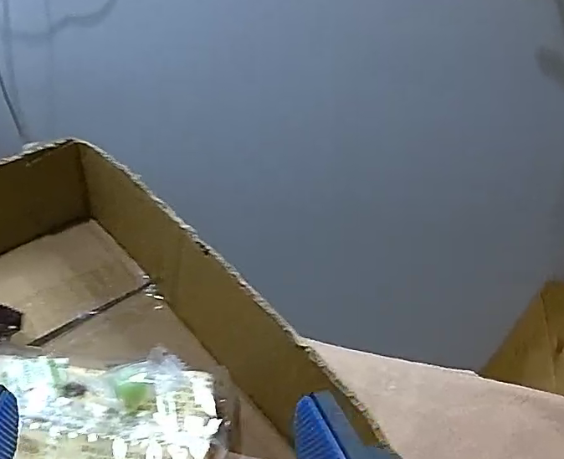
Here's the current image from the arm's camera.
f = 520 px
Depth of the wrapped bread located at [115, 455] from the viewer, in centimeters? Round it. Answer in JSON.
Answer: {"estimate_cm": 18}
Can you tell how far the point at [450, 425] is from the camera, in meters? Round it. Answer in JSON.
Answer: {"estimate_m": 0.25}
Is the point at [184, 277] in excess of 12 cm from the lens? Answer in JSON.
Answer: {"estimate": true}
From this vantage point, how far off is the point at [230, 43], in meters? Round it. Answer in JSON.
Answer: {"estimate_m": 0.58}
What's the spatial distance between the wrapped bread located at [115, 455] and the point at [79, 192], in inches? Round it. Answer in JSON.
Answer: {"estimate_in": 7}
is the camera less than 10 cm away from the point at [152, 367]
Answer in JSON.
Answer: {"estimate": false}
